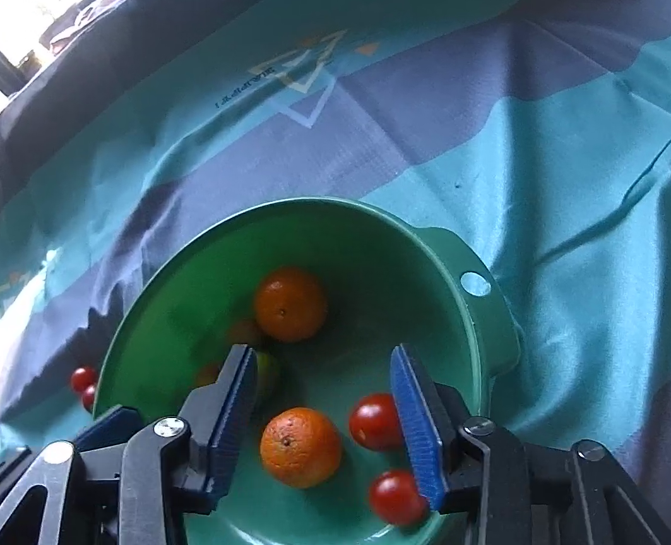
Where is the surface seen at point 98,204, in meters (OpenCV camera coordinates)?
(-0.322, -0.089, 0.453)

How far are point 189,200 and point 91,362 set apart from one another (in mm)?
188

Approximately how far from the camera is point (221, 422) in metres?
0.08

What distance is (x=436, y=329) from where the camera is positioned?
0.18 m

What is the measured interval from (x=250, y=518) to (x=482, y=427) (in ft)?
0.58

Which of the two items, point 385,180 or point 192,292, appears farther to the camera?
point 385,180

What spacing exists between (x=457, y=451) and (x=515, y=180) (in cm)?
19.8

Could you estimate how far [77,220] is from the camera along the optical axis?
0.46 meters

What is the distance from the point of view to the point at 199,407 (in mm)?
87

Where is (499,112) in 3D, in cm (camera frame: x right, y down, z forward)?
(12.1, -11.6, 25.1)

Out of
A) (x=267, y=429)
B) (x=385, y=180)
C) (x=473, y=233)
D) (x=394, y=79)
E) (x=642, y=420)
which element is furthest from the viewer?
(x=394, y=79)

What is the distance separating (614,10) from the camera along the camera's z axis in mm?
255

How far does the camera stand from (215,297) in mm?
240

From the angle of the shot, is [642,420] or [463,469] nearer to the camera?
[463,469]

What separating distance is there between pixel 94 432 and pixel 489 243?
22.7 cm

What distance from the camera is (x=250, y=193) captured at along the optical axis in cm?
33.2

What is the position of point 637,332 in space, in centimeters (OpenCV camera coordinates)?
(15.6, 3.3, 15.5)

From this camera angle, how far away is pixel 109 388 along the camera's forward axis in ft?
0.64

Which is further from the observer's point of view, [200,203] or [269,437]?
[200,203]

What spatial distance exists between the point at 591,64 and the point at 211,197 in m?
0.39

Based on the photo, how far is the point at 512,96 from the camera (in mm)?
259

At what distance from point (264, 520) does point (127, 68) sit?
58.2 cm

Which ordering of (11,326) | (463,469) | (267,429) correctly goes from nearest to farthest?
(463,469) < (267,429) < (11,326)
